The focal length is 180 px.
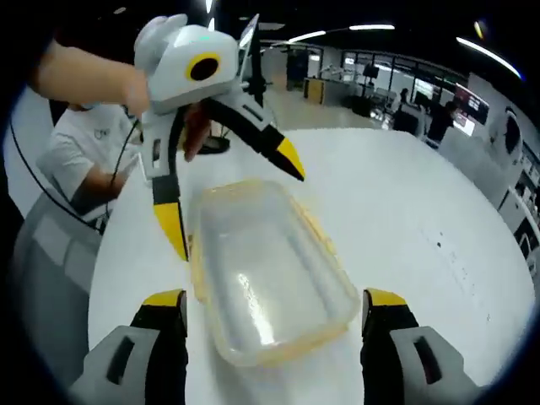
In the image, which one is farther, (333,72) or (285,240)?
(333,72)

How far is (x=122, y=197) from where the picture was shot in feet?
1.026

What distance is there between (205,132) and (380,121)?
15.800 feet

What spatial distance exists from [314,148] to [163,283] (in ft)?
1.425

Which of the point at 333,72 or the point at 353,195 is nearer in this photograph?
the point at 353,195

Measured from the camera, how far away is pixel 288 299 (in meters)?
0.177

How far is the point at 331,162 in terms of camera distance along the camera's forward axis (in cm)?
38.9

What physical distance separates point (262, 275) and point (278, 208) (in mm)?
112

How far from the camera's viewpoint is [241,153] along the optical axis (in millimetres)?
416

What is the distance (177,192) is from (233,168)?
0.829ft

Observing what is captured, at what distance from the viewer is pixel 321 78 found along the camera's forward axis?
155.61 inches

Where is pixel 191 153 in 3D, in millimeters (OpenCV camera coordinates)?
(-92, -62, 180)

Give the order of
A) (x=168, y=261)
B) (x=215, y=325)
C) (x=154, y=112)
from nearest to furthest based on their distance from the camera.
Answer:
(x=154, y=112) < (x=215, y=325) < (x=168, y=261)

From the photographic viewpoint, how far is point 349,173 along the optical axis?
0.358m

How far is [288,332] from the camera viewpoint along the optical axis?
0.491ft

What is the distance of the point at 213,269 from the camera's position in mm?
201

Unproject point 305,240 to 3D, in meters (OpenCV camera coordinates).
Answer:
(0.044, 0.043, 0.234)
